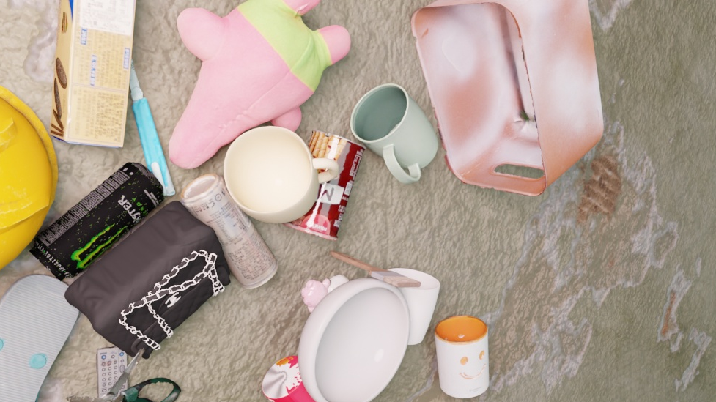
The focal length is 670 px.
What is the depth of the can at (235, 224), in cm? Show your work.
Edge pixels: (194, 179), (266, 283)
Actual size ≈ 14.5 cm
Apparent size = √((266 - 194)² + (283 - 179)²) = 126 px
Distance = focal length · actual size / apparent size = 670 · 14.5 / 126 = 77.1 cm
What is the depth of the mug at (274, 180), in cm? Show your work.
Edge pixels: (229, 145), (313, 204)
Actual size ≈ 11.4 cm
Apparent size = √((313 - 229)² + (204 - 145)²) = 103 px
Distance = focal length · actual size / apparent size = 670 · 11.4 / 103 = 74.2 cm
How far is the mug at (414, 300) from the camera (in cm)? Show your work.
Edge pixels: (401, 267), (419, 344)
Actual size ≈ 11.3 cm
Apparent size = √((419 - 401)² + (344 - 267)²) = 79 px
Distance = focal length · actual size / apparent size = 670 · 11.3 / 79 = 95.8 cm
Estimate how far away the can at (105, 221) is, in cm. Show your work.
Edge pixels: (43, 265), (154, 176)
Actual size ≈ 14.3 cm
Apparent size = √((154 - 43)² + (265 - 176)²) = 142 px
Distance = focal length · actual size / apparent size = 670 · 14.3 / 142 = 67.5 cm
